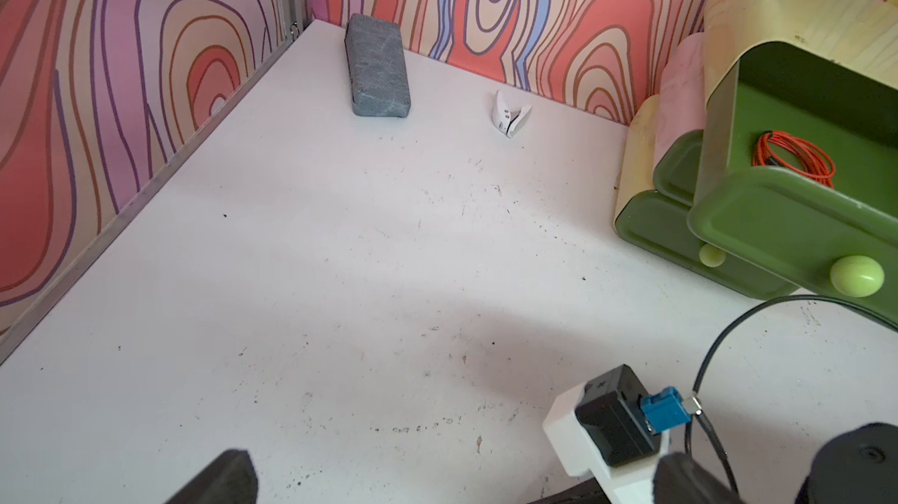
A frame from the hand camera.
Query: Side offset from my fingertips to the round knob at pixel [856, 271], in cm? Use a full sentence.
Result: Seen from the wrist camera, the round knob at pixel [856, 271] is offset from the fingertips by 24 centimeters right.
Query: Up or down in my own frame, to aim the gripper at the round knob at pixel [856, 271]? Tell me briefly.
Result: You'd move down.
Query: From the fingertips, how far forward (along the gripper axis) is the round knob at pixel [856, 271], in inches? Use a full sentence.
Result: Projected onto the approach axis, the distance from the fingertips to the round knob at pixel [856, 271] comes to 6 inches.
